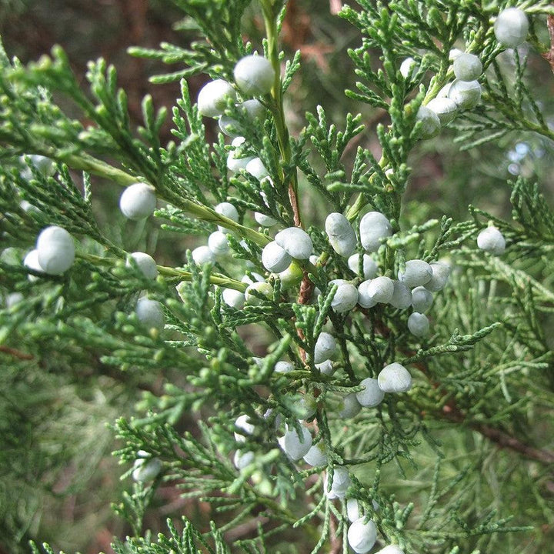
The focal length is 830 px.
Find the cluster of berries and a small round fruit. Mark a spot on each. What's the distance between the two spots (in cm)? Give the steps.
Cluster of berries: pixel (465, 75), depth ≈ 11.5 cm
Small round fruit: pixel (55, 250), depth ≈ 10.4 cm
Gap across the image ≈ 5.9 cm
Depth gap = 11.5 − 10.4 = 1.1 cm
Distance = √(gap across the image² + depth gap²) = √(5.9² + 1.1²) = 6.0 cm
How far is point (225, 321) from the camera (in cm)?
12.1
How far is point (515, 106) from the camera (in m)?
0.147
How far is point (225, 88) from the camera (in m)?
0.115
